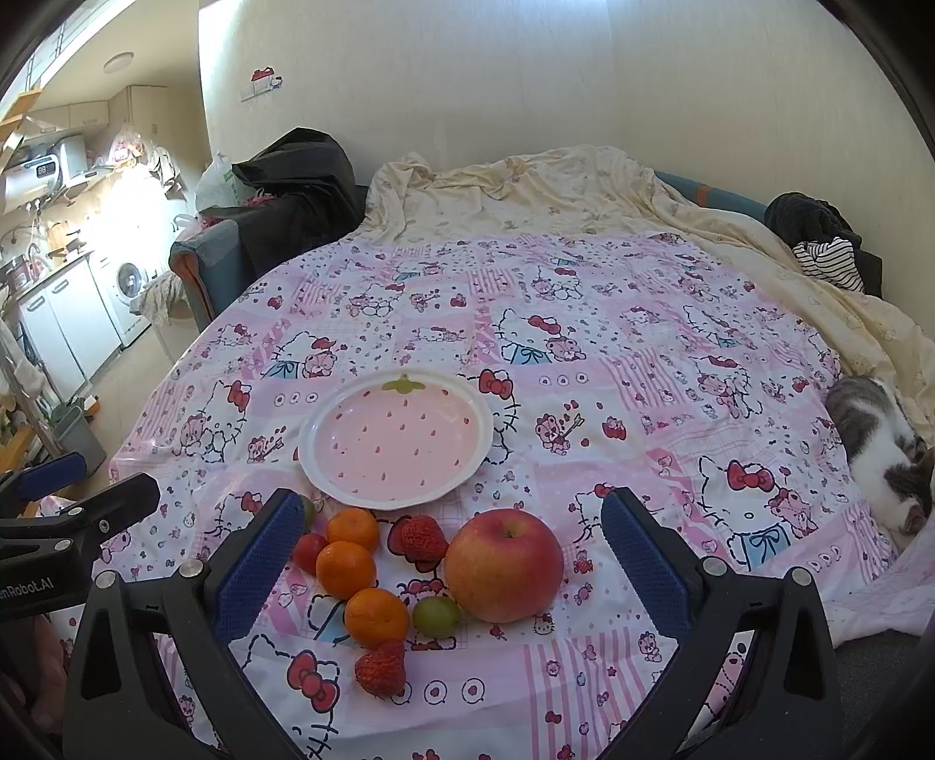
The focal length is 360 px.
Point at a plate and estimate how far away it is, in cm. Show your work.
Position in the image: (398, 445)
Opposite edges: (299, 461), (492, 416)
Span in the image = sqrt((492 - 299)^2 + (461 - 416)^2) = 198 px
Real span ≈ 20.0 cm
Distance = focal length * real span / span in the image = 360 * 20.0 / 198 = 36.4 cm
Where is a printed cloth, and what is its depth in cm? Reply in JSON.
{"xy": [585, 363], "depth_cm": 42.5}
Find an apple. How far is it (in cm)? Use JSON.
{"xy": [504, 565], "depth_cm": 19.8}
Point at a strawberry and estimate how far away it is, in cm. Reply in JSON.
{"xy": [422, 538], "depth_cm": 25.5}
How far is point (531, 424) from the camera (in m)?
0.37
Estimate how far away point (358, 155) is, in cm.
137.1
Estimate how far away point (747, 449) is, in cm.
28.2
